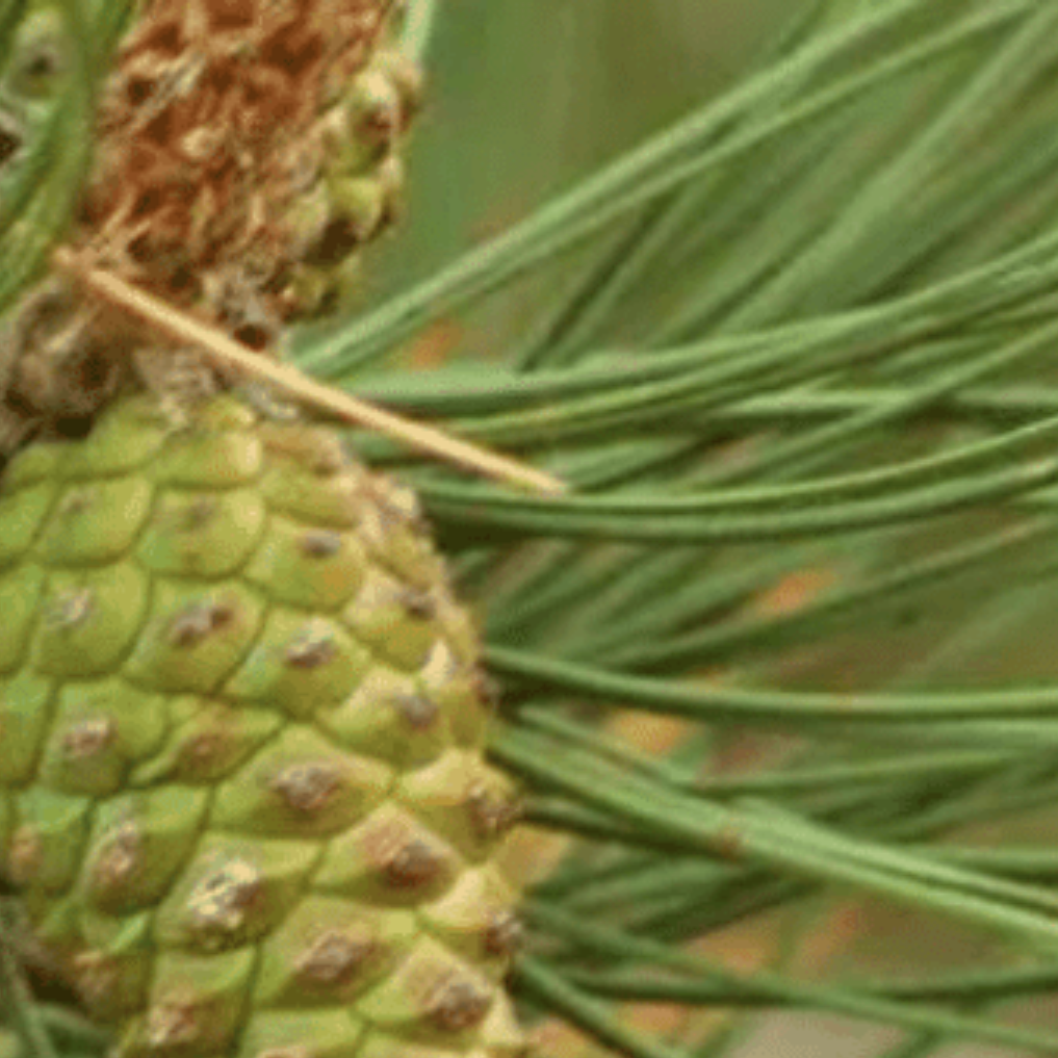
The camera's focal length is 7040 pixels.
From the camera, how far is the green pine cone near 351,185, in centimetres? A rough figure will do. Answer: Looks like 51 cm.
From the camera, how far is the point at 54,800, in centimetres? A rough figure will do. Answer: Looks like 49 cm.
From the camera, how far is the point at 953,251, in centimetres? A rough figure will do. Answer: Looks like 59 cm.
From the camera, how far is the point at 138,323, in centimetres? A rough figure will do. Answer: Looks like 49 cm.
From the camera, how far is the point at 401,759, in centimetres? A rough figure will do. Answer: Looks like 49 cm.
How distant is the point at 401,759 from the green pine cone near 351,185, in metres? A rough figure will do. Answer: That's roughly 0.05 m.
